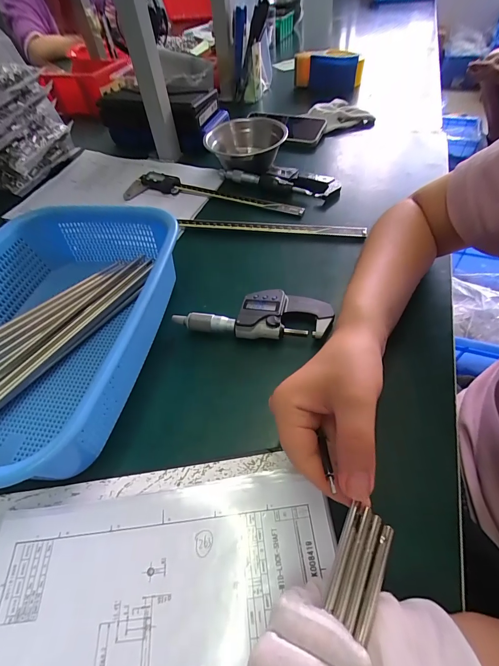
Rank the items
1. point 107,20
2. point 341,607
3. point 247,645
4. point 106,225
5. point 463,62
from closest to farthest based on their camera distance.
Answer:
point 341,607 → point 247,645 → point 106,225 → point 107,20 → point 463,62

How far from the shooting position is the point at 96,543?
0.685 feet

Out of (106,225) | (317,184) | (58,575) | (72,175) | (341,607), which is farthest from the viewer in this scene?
(72,175)

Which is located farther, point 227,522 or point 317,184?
point 317,184

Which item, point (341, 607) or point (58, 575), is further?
point (58, 575)

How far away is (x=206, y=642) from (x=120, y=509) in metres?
0.091

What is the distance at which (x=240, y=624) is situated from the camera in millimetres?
180

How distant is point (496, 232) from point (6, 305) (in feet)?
1.644

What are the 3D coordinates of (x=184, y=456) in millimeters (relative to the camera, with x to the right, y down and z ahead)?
(-53, 99, 262)

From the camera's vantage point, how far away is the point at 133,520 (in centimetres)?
21.4

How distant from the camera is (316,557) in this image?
0.194m

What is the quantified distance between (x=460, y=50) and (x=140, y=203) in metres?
2.430

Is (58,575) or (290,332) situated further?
(290,332)

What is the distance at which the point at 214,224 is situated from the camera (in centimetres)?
43.5

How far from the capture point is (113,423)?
27.5 centimetres

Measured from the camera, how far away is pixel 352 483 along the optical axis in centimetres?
17.2

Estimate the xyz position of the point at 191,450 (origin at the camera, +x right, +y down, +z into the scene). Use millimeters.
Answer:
(-47, 96, 265)

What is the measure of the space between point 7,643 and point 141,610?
0.073m

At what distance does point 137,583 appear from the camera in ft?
0.641

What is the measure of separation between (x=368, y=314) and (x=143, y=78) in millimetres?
452

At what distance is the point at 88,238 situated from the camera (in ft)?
1.269

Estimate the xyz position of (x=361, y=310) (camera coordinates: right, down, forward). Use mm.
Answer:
(79, -16, 229)

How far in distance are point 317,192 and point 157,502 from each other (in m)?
0.419
